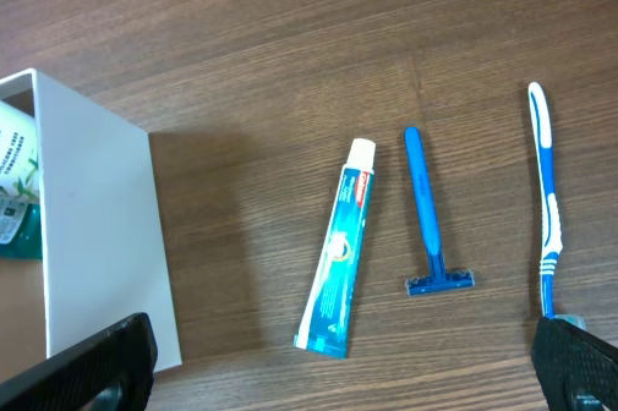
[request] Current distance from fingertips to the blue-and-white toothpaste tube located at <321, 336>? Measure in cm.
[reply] 17.4 centimetres.
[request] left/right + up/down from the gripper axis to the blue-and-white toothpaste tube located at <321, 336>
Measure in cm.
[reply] Left by 2.2 centimetres; down by 12.2 centimetres.
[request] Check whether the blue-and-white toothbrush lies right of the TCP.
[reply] Yep.
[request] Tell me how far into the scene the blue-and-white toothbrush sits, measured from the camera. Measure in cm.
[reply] 26.6 centimetres.
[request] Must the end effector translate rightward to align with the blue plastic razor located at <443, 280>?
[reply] Yep.
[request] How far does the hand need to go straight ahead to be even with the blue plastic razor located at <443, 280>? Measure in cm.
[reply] 13.0 centimetres.
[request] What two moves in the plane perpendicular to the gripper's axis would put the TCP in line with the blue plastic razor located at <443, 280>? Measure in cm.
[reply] Right by 5.5 centimetres; down by 8.3 centimetres.
